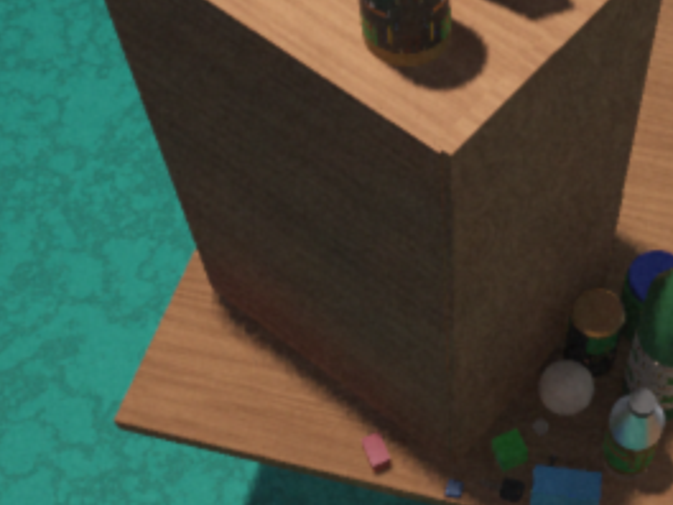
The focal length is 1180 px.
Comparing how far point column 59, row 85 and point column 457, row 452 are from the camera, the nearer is point column 457, row 452.
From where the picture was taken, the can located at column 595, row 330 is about 1.4 m away.
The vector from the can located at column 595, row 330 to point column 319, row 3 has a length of 0.6 m.
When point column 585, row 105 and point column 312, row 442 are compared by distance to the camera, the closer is point column 585, row 105.
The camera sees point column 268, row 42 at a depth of 0.9 m.
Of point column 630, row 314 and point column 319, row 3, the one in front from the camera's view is point column 319, row 3.
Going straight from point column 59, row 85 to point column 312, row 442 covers 1.4 m.
